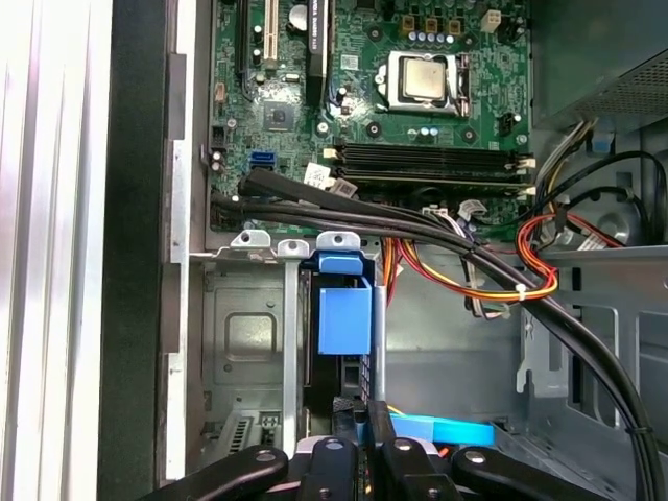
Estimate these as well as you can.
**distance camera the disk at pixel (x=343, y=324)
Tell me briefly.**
I'd say 6.4 inches.

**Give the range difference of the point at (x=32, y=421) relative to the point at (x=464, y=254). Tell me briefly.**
1.6 inches farther.

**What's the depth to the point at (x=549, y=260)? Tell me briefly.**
I'd say 11.6 inches.

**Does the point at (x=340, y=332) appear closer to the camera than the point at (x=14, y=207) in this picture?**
Yes.

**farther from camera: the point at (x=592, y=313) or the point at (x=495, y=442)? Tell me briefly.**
The point at (x=495, y=442) sits farther back.

